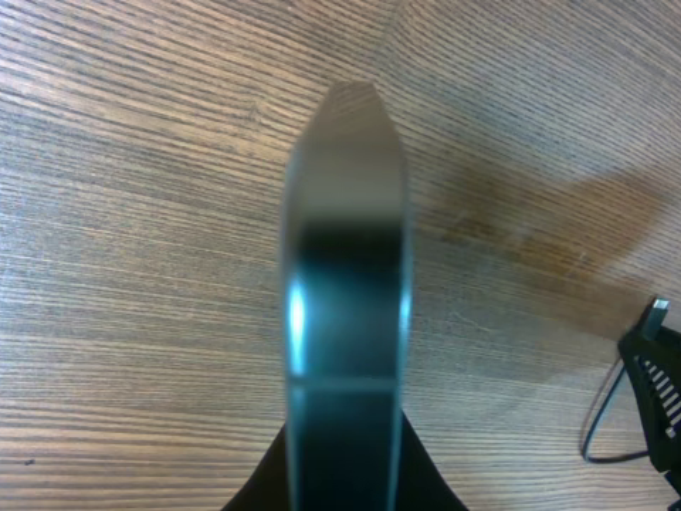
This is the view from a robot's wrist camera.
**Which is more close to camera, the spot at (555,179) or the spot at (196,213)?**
spot at (196,213)

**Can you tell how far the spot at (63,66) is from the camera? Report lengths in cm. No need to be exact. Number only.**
14

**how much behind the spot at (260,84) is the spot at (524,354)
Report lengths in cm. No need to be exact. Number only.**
12

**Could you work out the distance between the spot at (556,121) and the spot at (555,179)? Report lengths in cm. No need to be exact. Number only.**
3

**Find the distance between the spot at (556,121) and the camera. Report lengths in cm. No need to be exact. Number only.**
20

